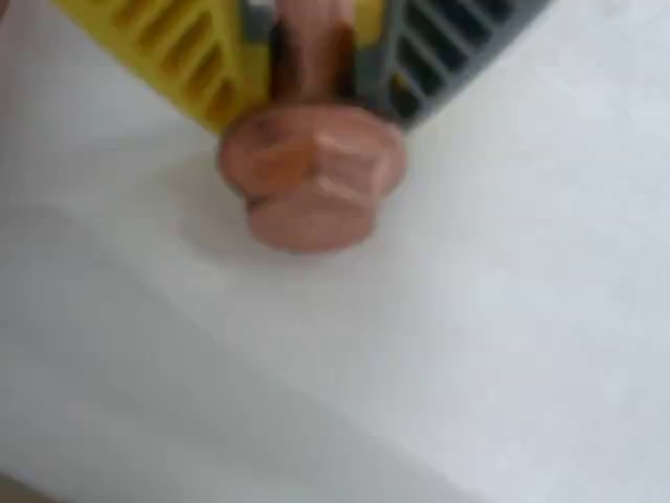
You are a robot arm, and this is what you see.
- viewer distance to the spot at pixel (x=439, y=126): 0.15 m
